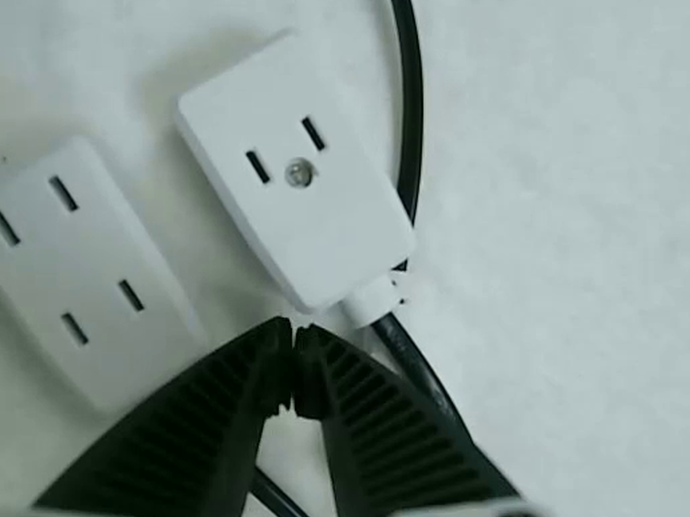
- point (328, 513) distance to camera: 15.1 centimeters
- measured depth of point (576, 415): 15.8 centimeters
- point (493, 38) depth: 14.7 centimeters
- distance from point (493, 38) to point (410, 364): 8.1 centimeters
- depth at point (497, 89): 14.8 centimeters
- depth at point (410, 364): 14.5 centimeters
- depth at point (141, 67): 14.1 centimeters
